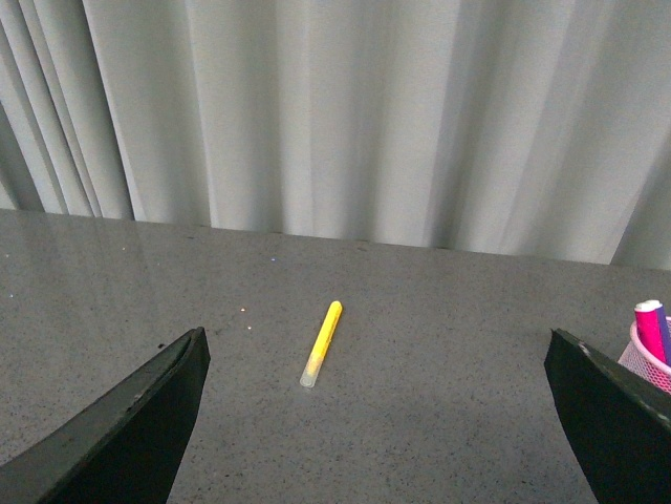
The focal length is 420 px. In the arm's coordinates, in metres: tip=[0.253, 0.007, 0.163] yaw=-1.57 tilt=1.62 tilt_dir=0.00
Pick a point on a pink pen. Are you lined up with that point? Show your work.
Pink pen: pixel (646, 310)
Spot straight below the gripper: below the image
Offset right in the image ~ 0.270 m
Offset up in the image ~ 0.221 m
Image right, in the arm's axes = (cos(yaw), sin(yaw)) = (cos(-1.57), sin(-1.57)) = (0.001, -1.000)
Image up, in the arm's axes = (-sin(yaw), cos(yaw)) = (1.000, 0.001)
Move = offset right * image right + offset up * image up = 0.270 * (0.001, -1.000) + 0.221 * (1.000, 0.001) = (0.221, -0.270) m
New position = tip + move = (0.253, 0.007) + (0.221, -0.270) = (0.474, -0.263) m
Length of the move = sqrt(0.221**2 + (-0.270)**2) = 0.349 m
Lined up (within 0.02 m)? 0.349 >= 0.02, so no
